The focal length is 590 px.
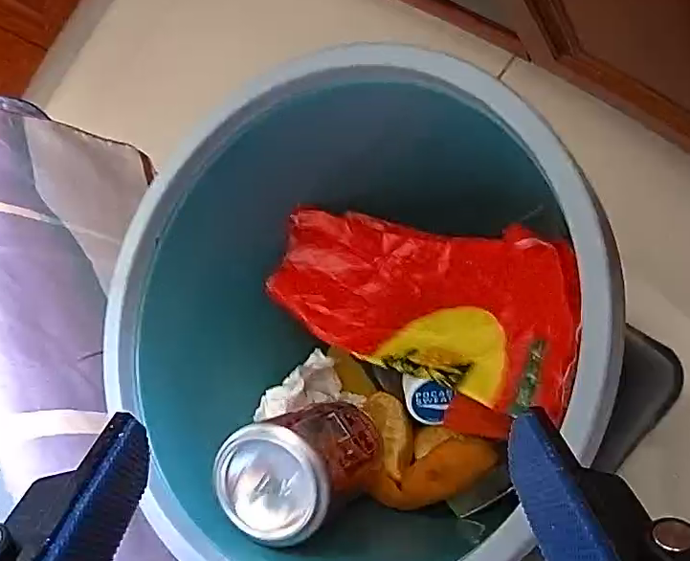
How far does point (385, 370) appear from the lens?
321 millimetres

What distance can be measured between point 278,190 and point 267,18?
733 mm

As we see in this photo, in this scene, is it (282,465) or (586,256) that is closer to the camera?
(586,256)

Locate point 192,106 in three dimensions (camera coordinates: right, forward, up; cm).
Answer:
(-27.0, 99.0, 30.9)

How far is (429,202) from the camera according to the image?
1.112 feet

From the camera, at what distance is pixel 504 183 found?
0.930 feet

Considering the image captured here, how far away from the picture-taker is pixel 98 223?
18.80 inches

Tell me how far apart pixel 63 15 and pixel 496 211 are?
1.330 meters

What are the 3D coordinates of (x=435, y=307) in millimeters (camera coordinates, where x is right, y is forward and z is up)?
(47, 301, -14)

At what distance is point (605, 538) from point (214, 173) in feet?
0.847

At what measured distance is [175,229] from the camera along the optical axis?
11.69 inches

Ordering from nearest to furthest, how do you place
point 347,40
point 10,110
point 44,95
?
point 10,110 < point 347,40 < point 44,95

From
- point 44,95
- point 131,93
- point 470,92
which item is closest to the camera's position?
point 470,92

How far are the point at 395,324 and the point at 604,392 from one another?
0.514 feet

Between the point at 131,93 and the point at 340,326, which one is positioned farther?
the point at 131,93

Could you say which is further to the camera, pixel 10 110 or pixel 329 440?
pixel 10 110

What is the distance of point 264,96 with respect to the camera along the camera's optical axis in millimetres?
262

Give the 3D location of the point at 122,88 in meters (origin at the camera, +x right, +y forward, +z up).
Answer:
(-0.470, 1.132, 0.404)

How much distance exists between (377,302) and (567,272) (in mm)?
119

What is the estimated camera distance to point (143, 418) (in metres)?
0.274

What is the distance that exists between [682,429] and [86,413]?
50.9 centimetres

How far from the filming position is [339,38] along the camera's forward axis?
83.1 centimetres

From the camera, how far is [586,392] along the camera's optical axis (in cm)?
16.5
